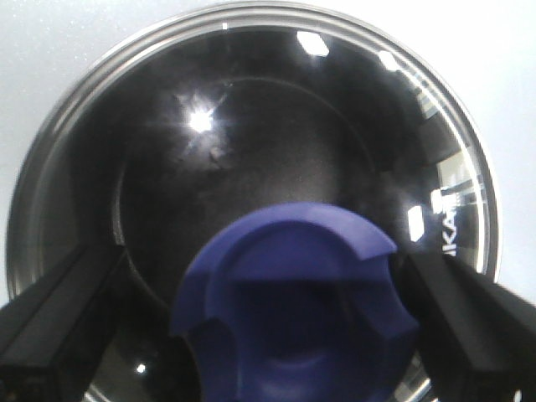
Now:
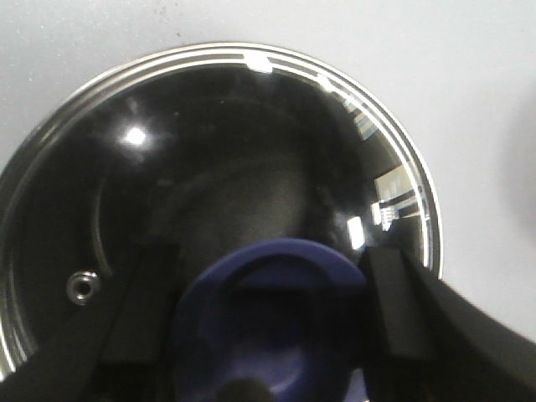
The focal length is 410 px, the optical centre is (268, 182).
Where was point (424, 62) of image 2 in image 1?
[480, 31]
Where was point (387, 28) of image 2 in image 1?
out of view
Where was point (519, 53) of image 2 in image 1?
out of view
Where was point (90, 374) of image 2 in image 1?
on the gripper
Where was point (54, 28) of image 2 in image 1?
out of view
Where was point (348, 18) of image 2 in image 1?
out of view
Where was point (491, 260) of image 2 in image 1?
out of view
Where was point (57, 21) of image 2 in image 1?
out of view
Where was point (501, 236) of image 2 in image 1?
out of view
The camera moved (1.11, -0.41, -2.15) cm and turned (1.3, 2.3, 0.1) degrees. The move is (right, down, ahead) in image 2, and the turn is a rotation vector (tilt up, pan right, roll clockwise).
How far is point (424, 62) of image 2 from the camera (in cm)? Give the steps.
Same point in image 1: (480, 31)
Lens distortion: small
Corrected for the turn = (480, 31) rotated by (-1.3, -2.3, -0.1) degrees = (458, 44)
Parallax in x = 458 - 424 = 34 px
Pixels from centre = 458 - 268 = 190 px
Depth = (focal length · move right - pixels from centre · move ahead) / parallax = (410 · 1.11 - 190 · (-2.15)) / 34 = (455.1 - (-408.5)) / 34 = 863.6 / 34 = 25.4 cm
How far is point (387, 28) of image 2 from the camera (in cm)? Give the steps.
Same point in image 1: out of view, so can't triangulate
Depth ≈ 25.3 cm
